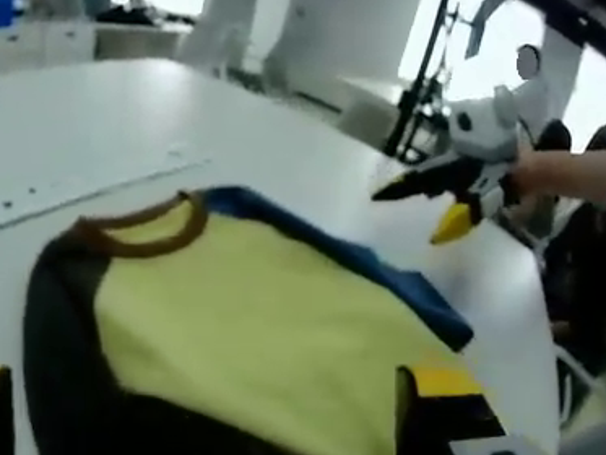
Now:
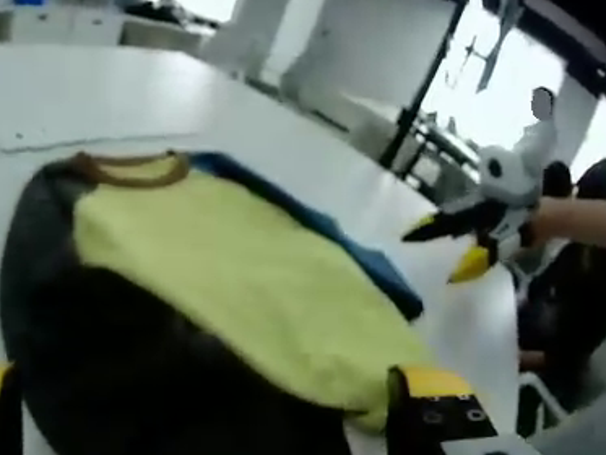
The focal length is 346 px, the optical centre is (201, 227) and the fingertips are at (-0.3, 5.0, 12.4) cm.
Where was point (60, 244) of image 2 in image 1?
[89, 363]
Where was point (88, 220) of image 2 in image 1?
[112, 320]
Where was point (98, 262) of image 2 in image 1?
[140, 387]
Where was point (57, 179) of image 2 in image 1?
[65, 263]
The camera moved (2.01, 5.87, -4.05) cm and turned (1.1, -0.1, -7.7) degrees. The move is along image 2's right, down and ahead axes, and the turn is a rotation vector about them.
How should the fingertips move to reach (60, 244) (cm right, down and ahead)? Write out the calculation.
Match in image 1: (89, 363)
Lens distortion: too large to triangulate
Depth by eye ≈ 21.1 cm
Right of the camera ≈ -9.1 cm
Down from the camera ≈ 1.1 cm
From the fingertips = (right, down, depth) - fingertips = (-9.1, 1.1, 21.1) - (-0.3, 5.0, 12.4) = (-8.8, -3.9, 8.7) cm
Would closing now pinch that exact spot? no
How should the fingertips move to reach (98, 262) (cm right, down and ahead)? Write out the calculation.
Match in image 1: (140, 387)
Lens distortion: too large to triangulate
Depth by eye ≈ 20.3 cm
Right of the camera ≈ -6.3 cm
Down from the camera ≈ 2.1 cm
From the fingertips = (right, down, depth) - fingertips = (-6.3, 2.1, 20.3) - (-0.3, 5.0, 12.4) = (-6.0, -2.9, 7.9) cm
Would closing now pinch that exact spot? no
